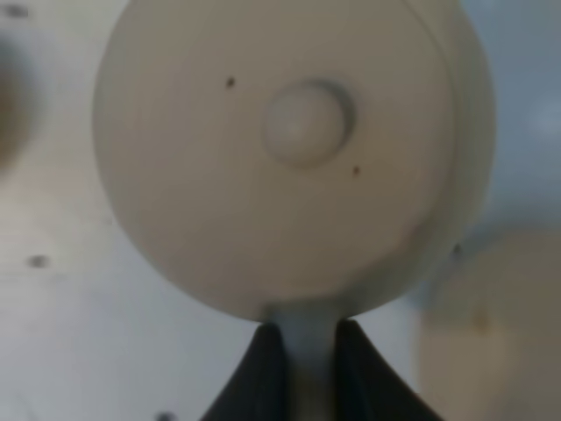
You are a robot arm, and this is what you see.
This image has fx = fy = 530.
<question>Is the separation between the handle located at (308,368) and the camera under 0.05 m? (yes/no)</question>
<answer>No</answer>
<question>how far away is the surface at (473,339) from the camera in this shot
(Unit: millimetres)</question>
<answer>232 mm</answer>
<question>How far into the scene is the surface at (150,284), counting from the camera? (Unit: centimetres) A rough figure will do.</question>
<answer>23 cm</answer>
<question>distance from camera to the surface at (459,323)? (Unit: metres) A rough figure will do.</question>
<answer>0.23 m</answer>
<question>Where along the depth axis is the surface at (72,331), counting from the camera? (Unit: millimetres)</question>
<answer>226 mm</answer>
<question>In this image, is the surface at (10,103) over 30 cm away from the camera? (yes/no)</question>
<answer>No</answer>
